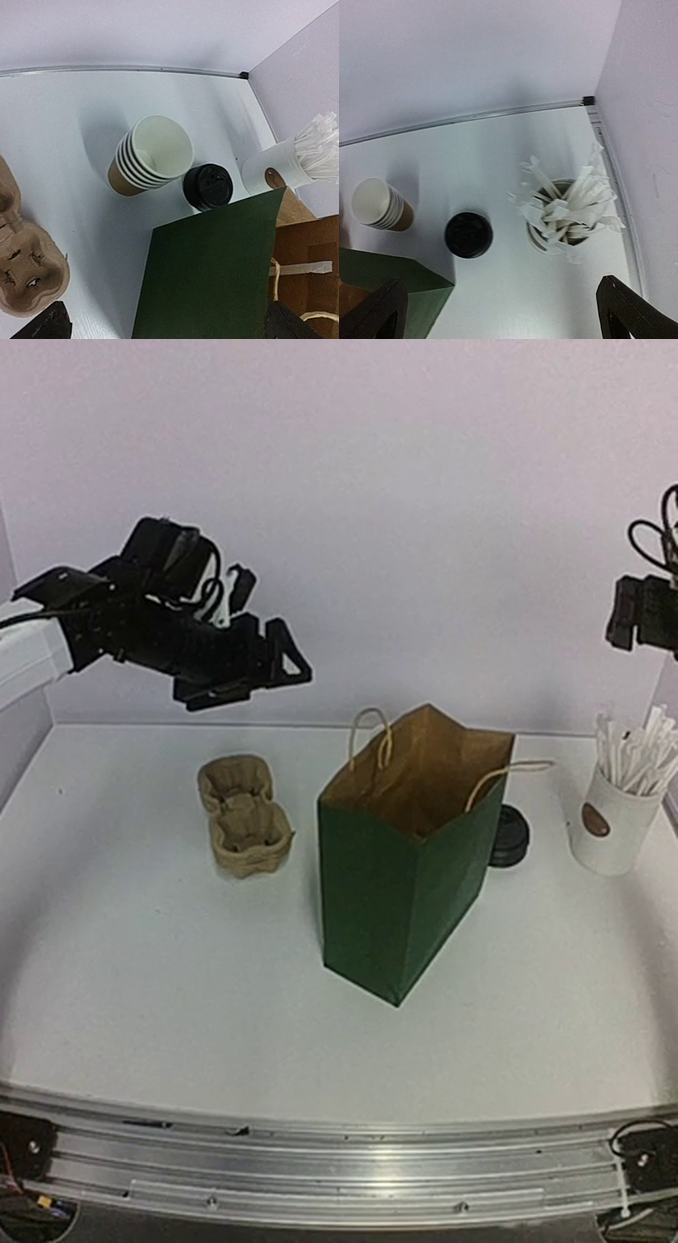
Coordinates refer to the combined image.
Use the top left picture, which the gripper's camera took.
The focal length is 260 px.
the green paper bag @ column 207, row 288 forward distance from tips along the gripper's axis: 11 cm
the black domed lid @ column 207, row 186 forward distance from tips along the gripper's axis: 36 cm
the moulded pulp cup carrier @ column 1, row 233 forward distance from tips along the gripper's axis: 15 cm
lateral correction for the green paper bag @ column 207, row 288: right
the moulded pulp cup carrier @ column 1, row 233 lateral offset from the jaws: left 20 cm
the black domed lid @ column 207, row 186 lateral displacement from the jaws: right 7 cm
